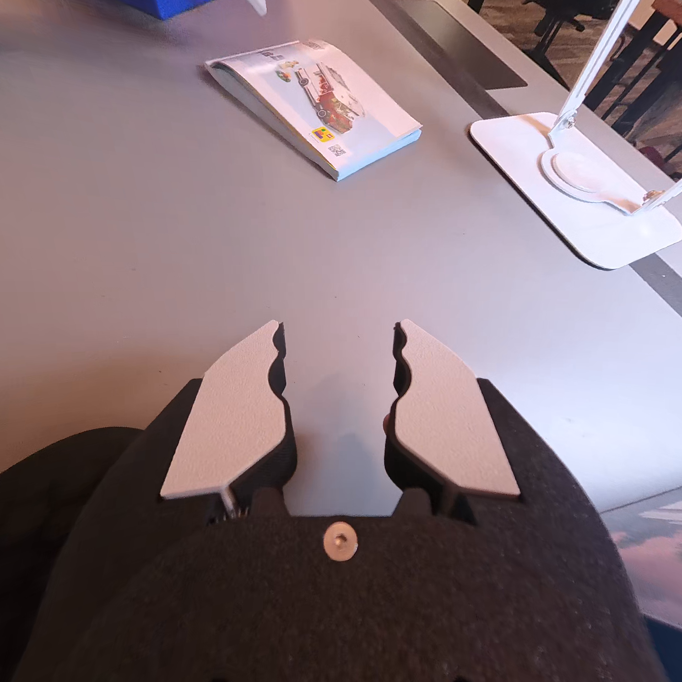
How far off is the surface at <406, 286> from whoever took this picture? 0.225 m
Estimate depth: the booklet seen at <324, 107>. 0.283 m
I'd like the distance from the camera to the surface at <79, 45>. 0.285 m
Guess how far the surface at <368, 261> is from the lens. 0.230 m
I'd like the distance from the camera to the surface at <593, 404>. 0.207 m
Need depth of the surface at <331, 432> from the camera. 0.171 m
